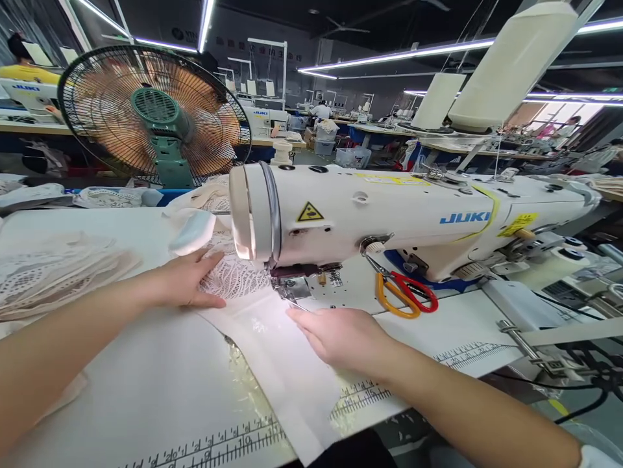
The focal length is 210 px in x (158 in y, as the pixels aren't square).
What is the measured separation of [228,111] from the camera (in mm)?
703

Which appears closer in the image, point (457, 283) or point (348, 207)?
point (348, 207)

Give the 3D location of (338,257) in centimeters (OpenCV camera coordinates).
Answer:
(3.1, 3.5, 23.6)

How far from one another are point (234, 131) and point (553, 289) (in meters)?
1.03

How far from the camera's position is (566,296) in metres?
0.42

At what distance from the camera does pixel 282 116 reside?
4.561ft

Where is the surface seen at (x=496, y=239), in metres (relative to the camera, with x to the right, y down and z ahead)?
(0.247, 0.010, 0.271)

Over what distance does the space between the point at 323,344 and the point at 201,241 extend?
0.18 meters

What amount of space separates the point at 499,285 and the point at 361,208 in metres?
0.39

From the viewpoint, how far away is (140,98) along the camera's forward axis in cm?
47.9

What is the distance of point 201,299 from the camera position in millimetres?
266

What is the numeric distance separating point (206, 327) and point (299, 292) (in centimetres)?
13.5

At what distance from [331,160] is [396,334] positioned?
400.6 cm

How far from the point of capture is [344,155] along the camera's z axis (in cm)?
329.5

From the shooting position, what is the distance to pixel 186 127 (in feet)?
2.03

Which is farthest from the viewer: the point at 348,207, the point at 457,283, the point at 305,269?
the point at 457,283

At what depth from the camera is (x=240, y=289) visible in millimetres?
307

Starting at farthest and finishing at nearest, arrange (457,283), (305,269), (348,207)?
(457,283), (305,269), (348,207)

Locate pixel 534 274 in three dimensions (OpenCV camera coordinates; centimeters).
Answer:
(41.5, 10.0, 37.5)

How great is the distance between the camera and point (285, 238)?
0.510ft

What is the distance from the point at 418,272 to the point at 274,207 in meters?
0.32

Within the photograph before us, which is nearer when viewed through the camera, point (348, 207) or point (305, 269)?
point (348, 207)
